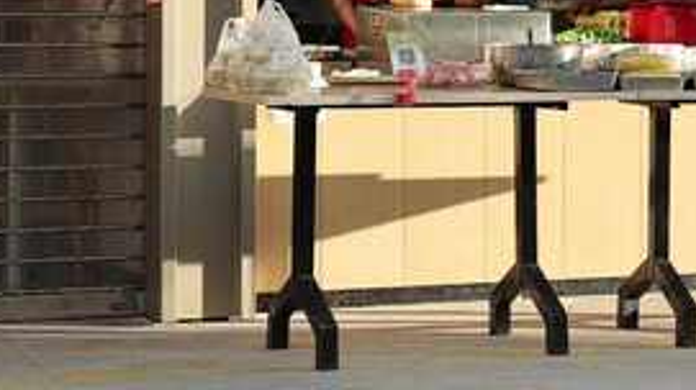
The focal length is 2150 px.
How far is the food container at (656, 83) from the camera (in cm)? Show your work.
Edge pixels: (618, 82), (685, 82)
Actual size ≈ 20.2 cm
Apparent size = 685 - 618 = 67 px
Distance from the camera = focal length × actual size / apparent size = 2150 × 20.2 / 67 = 648.2 cm
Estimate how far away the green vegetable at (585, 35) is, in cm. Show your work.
Edge pixels: (555, 35), (623, 37)
Actual size ≈ 25.5 cm
Apparent size = √((623 - 555)² + (37 - 35)²) = 68 px
Distance from the camera = focal length × actual size / apparent size = 2150 × 25.5 / 68 = 806.2 cm
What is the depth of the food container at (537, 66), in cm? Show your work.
Edge pixels: (486, 58), (577, 59)
Actual size ≈ 27.9 cm
Apparent size = √((577 - 486)² + (59 - 58)²) = 91 px
Distance from the camera = focal length × actual size / apparent size = 2150 × 27.9 / 91 = 659.2 cm
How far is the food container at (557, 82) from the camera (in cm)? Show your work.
Edge pixels: (509, 80), (617, 81)
Actual size ≈ 32.4 cm
Apparent size = √((617 - 509)² + (81 - 80)²) = 108 px
Distance from the camera = focal length × actual size / apparent size = 2150 × 32.4 / 108 = 645.0 cm
